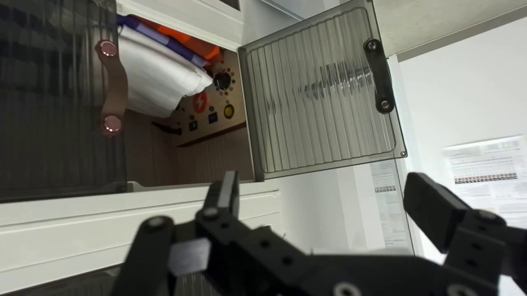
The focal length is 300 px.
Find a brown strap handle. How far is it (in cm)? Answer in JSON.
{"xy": [119, 88], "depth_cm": 28.7}
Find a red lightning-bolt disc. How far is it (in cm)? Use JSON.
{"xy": [200, 102], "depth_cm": 51.5}
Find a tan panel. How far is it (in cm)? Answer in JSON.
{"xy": [208, 129], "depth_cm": 51.0}
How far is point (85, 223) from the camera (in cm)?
25.1
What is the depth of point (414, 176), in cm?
15.2
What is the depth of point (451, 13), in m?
2.429
